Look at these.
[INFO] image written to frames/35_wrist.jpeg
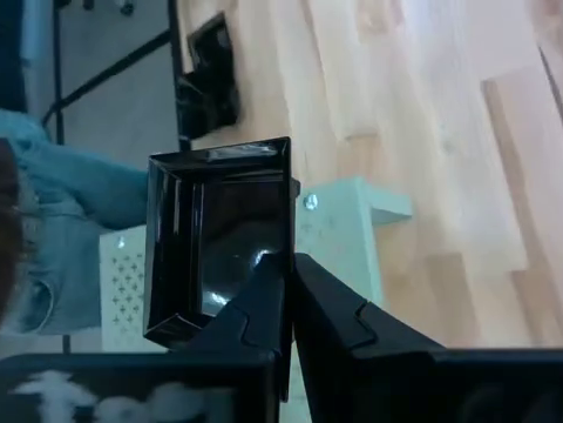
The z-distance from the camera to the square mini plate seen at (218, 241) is 135 mm.
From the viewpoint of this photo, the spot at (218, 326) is 67 mm away.
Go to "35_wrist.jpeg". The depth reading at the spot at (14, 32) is 2293 mm.
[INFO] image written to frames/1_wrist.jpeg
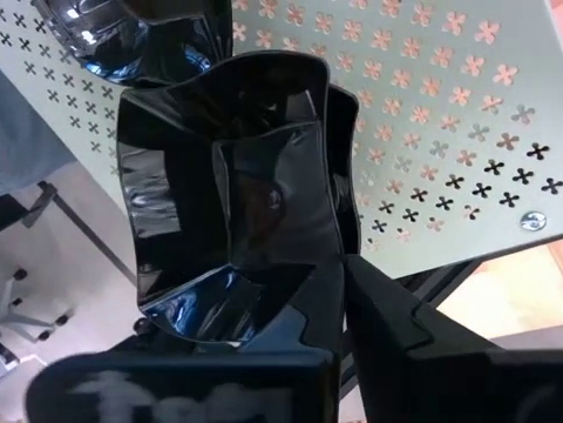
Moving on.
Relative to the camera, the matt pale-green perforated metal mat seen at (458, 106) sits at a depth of 137 mm.
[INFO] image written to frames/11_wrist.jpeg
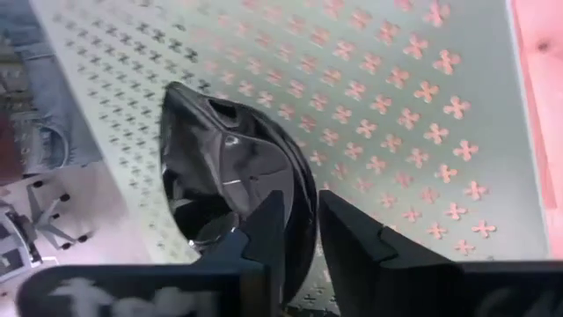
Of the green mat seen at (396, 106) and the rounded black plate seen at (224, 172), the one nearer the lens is the green mat.
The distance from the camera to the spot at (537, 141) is 213 mm.
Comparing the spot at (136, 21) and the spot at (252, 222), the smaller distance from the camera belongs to the spot at (252, 222).
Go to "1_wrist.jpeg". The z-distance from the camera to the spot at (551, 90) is 122 mm.
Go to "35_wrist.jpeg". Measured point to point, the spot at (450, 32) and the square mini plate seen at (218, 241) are 315 mm apart.
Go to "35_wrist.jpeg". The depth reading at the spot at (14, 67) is 2262 mm.
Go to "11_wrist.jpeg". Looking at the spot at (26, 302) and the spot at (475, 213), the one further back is the spot at (475, 213).
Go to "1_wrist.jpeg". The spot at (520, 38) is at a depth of 119 mm.
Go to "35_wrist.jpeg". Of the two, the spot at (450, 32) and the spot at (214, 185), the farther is the spot at (450, 32).
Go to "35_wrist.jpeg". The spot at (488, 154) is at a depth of 318 mm.
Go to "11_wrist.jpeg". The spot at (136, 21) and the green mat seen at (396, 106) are 138 mm apart.
